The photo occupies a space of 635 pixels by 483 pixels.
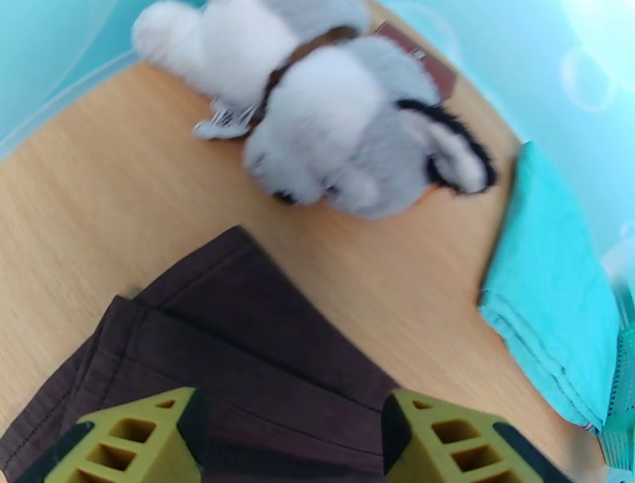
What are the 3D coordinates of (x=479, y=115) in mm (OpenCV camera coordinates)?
(224, -160, 343)

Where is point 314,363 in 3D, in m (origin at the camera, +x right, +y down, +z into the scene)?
(0.009, 0.065, 0.175)

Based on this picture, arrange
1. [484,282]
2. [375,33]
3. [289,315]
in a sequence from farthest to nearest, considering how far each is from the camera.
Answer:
[375,33] → [484,282] → [289,315]

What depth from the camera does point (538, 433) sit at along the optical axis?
0.228 meters

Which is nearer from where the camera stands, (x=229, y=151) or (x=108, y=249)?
(x=108, y=249)

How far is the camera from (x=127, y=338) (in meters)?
0.145

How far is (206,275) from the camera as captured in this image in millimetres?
171

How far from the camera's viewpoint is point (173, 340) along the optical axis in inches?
6.03

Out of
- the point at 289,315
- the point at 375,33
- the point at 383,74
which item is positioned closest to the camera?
the point at 383,74

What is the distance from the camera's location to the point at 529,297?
234 mm

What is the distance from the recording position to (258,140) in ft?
0.561

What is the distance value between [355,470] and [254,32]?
0.811 ft

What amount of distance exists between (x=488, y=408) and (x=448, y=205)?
17.7 cm

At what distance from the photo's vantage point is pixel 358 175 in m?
0.155

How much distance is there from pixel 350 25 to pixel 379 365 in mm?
200

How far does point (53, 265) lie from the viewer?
0.468ft

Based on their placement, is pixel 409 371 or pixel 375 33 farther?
pixel 375 33

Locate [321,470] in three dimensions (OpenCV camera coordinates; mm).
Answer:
(13, 126, 153)

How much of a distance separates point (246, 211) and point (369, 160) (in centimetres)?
8.1

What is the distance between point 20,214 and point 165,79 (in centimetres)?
13.7

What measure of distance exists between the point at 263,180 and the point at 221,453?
0.487ft

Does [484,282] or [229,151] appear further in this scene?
[484,282]

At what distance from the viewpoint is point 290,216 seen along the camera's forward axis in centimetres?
20.3
